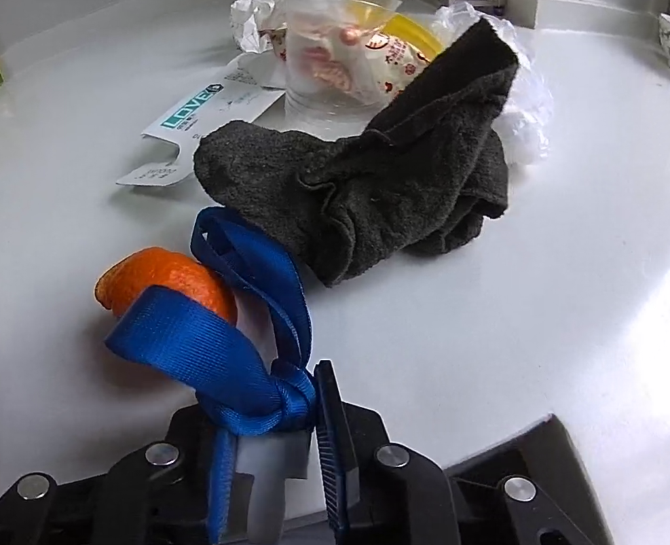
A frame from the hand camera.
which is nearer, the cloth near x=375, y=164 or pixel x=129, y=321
pixel x=129, y=321

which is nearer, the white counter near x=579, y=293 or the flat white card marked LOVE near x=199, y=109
the white counter

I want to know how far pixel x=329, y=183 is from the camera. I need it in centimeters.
roughly 14.5 cm

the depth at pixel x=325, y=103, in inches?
roughly 8.7 in

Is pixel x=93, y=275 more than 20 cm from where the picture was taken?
no

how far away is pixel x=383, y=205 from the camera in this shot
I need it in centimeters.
roughly 13.9 cm

